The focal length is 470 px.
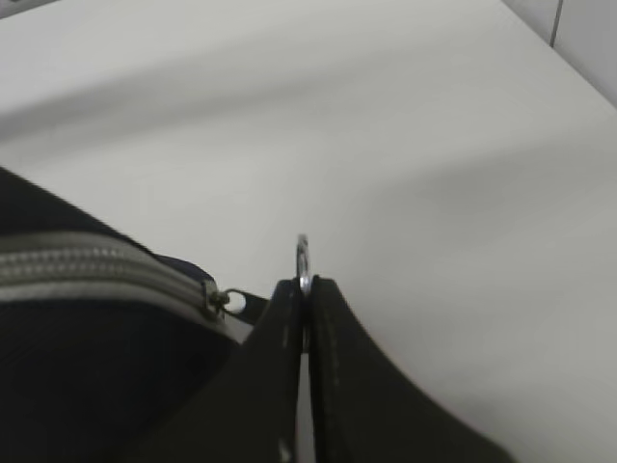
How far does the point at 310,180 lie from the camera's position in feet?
1.14

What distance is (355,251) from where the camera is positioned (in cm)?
29.4

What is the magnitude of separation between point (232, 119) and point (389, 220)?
0.594 feet

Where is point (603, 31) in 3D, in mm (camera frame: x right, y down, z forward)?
(207, -129, 337)

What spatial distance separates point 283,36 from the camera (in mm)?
487

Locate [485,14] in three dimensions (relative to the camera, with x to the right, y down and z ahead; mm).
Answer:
(162, -184, 442)

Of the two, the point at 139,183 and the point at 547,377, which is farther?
the point at 139,183

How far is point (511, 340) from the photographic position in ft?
0.79

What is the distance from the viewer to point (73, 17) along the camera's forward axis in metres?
0.61

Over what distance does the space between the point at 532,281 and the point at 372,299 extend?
88mm

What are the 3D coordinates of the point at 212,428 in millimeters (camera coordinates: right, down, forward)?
(-13, 28, 62)

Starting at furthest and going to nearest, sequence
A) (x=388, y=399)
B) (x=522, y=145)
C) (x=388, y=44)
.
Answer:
(x=388, y=44), (x=522, y=145), (x=388, y=399)

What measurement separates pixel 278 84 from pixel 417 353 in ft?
0.92

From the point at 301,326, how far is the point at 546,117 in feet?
1.03

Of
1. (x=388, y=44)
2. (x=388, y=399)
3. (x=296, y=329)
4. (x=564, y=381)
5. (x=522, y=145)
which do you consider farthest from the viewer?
(x=388, y=44)

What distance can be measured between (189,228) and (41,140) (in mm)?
208

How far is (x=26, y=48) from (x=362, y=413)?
0.67 meters

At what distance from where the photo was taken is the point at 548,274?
0.26 m

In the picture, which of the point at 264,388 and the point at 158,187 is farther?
the point at 158,187

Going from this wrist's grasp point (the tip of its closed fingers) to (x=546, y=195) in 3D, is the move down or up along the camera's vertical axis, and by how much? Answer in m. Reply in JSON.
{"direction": "up", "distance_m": 0.037}

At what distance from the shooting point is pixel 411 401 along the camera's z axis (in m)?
0.07

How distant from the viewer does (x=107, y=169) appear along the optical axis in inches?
15.65

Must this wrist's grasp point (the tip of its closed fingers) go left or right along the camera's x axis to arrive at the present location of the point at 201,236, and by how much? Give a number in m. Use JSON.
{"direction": "left", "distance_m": 0.075}

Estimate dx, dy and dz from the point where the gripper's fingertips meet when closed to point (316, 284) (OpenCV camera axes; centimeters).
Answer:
(0.3, -0.9, -0.8)

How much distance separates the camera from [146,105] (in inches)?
17.69

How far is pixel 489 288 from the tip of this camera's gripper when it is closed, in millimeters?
174
